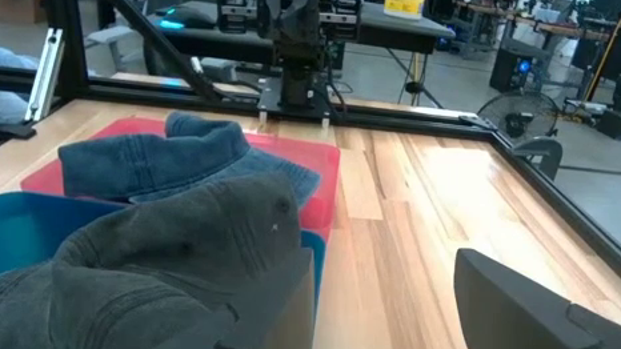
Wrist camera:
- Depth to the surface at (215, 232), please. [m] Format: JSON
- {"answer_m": 0.282}
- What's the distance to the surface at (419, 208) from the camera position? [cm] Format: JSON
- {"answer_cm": 54.4}
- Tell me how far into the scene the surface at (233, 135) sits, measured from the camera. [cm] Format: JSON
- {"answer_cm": 39.7}
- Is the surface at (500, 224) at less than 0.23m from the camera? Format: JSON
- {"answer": false}
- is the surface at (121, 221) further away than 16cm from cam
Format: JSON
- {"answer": true}
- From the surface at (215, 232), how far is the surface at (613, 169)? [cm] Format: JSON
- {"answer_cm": 383.5}
